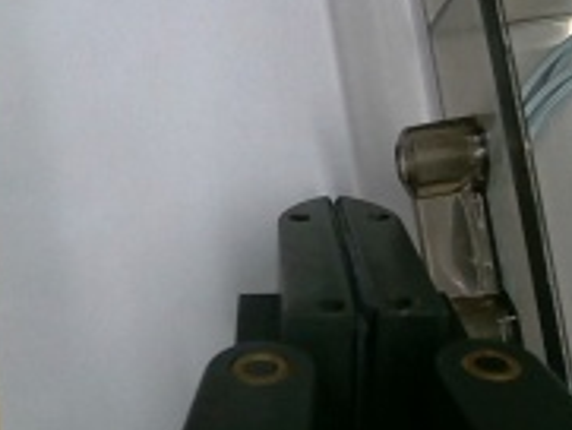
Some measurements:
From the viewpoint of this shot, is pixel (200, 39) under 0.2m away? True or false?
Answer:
true
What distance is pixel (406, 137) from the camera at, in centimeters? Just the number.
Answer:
9.6
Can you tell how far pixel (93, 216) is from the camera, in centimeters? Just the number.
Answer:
11.1
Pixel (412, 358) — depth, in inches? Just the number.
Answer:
2.8
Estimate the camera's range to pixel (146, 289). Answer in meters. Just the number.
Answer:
0.110
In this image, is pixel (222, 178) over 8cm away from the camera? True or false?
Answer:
true
